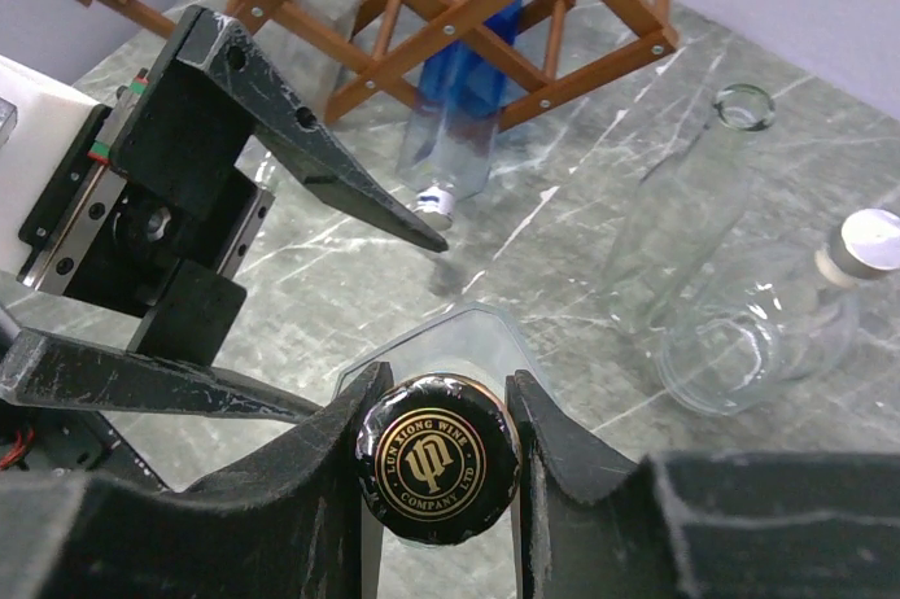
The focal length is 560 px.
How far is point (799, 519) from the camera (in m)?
0.031
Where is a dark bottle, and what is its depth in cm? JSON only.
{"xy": [436, 447], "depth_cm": 10.3}
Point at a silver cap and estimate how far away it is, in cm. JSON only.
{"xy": [872, 246], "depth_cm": 26.1}
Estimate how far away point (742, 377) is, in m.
0.375
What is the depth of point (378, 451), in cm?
10.3
